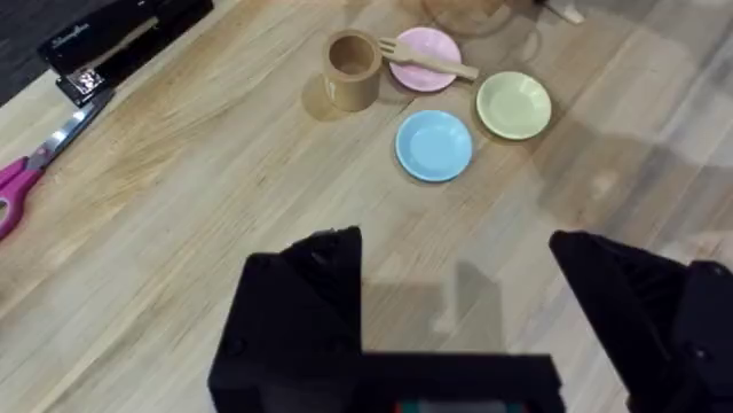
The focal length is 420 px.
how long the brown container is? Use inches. Around 3.0 inches long.
